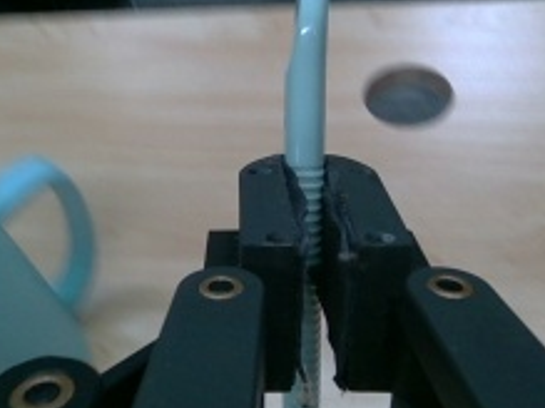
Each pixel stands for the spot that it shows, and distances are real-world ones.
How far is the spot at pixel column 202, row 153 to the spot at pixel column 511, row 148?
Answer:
15.9 cm
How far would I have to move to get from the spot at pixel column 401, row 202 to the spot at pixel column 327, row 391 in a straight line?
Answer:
9.5 cm
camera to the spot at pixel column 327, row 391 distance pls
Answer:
21.9 cm
